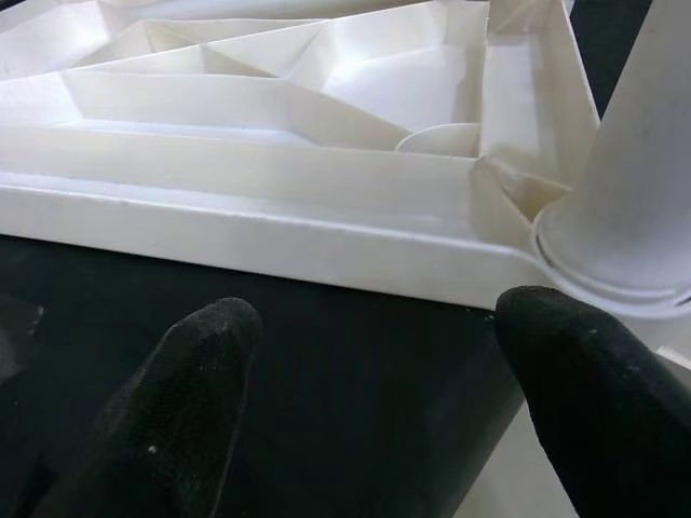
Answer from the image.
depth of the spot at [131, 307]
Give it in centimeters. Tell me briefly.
Depth: 16.8 cm.
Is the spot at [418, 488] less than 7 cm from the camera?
No
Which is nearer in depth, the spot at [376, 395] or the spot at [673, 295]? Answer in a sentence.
I'd say the spot at [673, 295].
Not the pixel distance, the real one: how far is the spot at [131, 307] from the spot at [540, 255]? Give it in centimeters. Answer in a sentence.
I'd say 14.6 cm.
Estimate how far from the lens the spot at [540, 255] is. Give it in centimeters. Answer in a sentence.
It's about 12.5 cm away.
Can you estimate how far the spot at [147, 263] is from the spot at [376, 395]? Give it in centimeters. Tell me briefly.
Close to 11.0 cm.
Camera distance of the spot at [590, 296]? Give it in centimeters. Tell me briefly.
About 11.5 cm.
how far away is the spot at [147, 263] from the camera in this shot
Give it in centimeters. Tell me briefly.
Looks like 18.2 cm.
